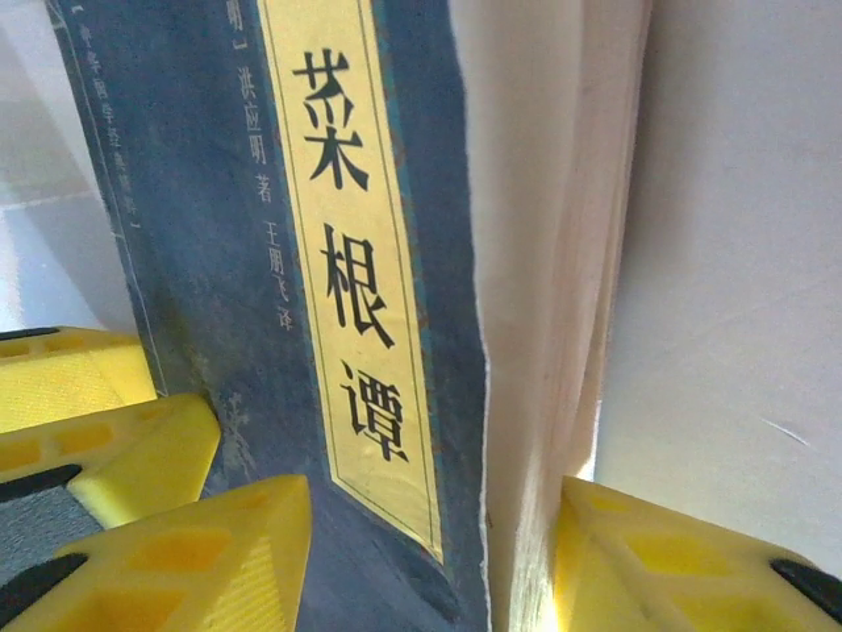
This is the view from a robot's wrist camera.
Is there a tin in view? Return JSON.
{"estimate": false}
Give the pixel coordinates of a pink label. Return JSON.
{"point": null}
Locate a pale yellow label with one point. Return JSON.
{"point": [355, 303]}
